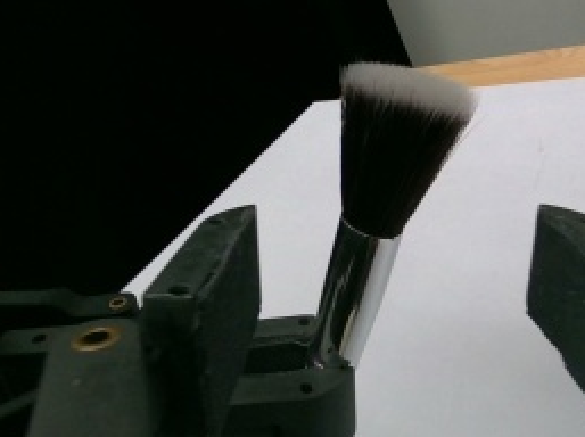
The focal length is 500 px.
Q1. What does the thin dark brush near column 408, row 108 measure across? Use inches. Just the number.
A1. 0.8

Q2. So how far away from us is the thin dark brush near column 408, row 108 in this picture? Use inches. Just the number.
A2. 3.4

Q3. What is the real-world size of the thin dark brush near column 408, row 108 at its longest? Use inches. Just the number.
A3. 1.1

